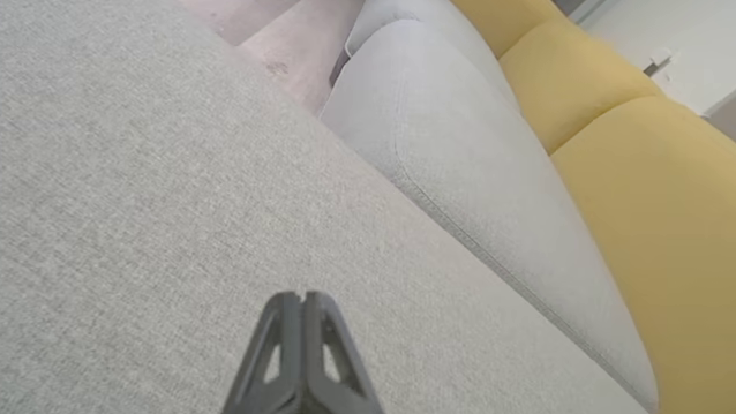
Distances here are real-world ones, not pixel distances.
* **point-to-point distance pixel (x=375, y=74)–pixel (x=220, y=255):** 90 centimeters
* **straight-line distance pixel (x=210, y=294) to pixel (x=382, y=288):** 12 centimeters
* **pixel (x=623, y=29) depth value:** 283 centimeters
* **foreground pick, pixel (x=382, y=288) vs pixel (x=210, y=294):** Pixel (x=210, y=294)
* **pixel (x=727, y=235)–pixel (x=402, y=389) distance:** 96 centimeters
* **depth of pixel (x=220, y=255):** 23 centimeters
